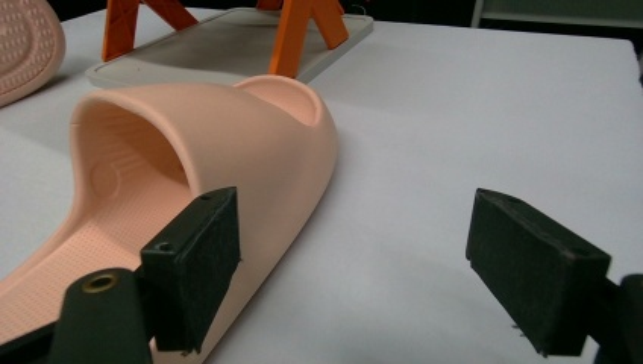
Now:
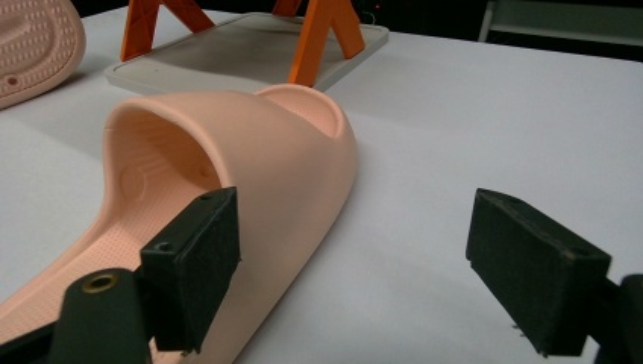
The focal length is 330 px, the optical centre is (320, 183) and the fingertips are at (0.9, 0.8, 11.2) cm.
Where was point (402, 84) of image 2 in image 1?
[386, 71]
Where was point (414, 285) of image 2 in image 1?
[398, 273]
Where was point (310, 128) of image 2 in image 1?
[287, 117]
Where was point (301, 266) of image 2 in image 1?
[280, 255]
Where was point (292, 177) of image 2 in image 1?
[265, 167]
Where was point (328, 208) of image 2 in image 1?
[306, 197]
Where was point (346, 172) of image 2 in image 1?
[325, 160]
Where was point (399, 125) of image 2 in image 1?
[382, 112]
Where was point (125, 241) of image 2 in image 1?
[97, 239]
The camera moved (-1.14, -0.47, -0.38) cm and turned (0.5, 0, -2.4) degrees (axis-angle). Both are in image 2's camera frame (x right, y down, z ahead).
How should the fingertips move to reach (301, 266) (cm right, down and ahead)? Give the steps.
Same point in image 1: (280, 255)
Lens distortion: small
Corrected for the turn = (280, 255) rotated by (-0.5, 0, 2.4) degrees = (277, 256)
Shift in x = 277 - 301 = -24 px
Pixels from centre = 277 - 320 = -43 px
Depth = (focal length * move right - pixels from centre * move ahead) / shift = (330 * (-1.14) - (-43) * (-0.38)) / (-24) = (-376.2 - 16.34) / (-24) = -392.54 / (-24) = 16.4 cm
Right of the camera = (x - centre x) * depth / focal length = (301 - 320) * 16.4 / 330 = -0.9 cm
Down from the camera = (y - centre y) * depth / focal length = (266 - 183) * 16.4 / 330 = 4.1 cm
From the fingertips = (right, down, depth) - fingertips = (-0.9, 4.1, 16.4) - (0.9, 0.8, 11.2) = (-1.8, 3.3, 5.2) cm
Would closing now pinch that exact spot? no
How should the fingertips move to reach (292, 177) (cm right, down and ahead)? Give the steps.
Same point in image 1: (265, 167)
Lens distortion: small
Corrected for the turn = (265, 167) rotated by (-0.5, 0, 2.4) degrees = (266, 168)
Shift in x = 266 - 292 = -26 px
Pixels from centre = 266 - 320 = -54 px
Depth = (focal length * move right - pixels from centre * move ahead) / shift = (330 * (-1.14) - (-54) * (-0.38)) / (-26) = (-376.2 - 20.52) / (-26) = -396.72 / (-26) = 15.3 cm
Right of the camera = (x - centre x) * depth / focal length = (292 - 320) * 15.3 / 330 = -1.3 cm
Down from the camera = (y - centre y) * depth / focal length = (177 - 183) * 15.3 / 330 = -0.3 cm
From the fingertips = (right, down, depth) - fingertips = (-1.3, -0.3, 15.3) - (0.9, 0.8, 11.2) = (-2.2, -1.1, 4.1) cm
Would closing now pinch that exact spot? no
